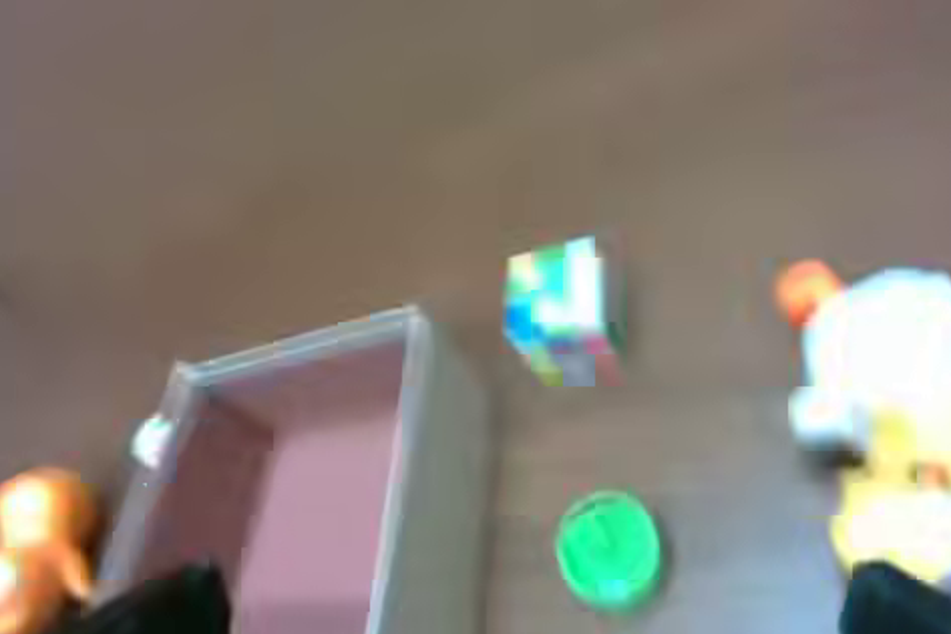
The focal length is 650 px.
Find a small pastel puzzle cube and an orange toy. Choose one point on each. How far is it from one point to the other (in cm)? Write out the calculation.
Small pastel puzzle cube: at (559, 292), depth ≈ 38.9 cm
Orange toy: at (11, 594), depth ≈ 45.1 cm
Difference in the image plane ≈ 43.1 cm
Depth difference = 45.1 - 38.9 = 6.2 cm
Straight-line distance = sqrt(difference in the image plane^2 + depth difference^2) = sqrt(43.1^2 + 6.2^2) = 43.5 cm
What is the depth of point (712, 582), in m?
0.317
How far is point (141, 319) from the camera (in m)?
0.719
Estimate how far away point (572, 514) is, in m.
0.366
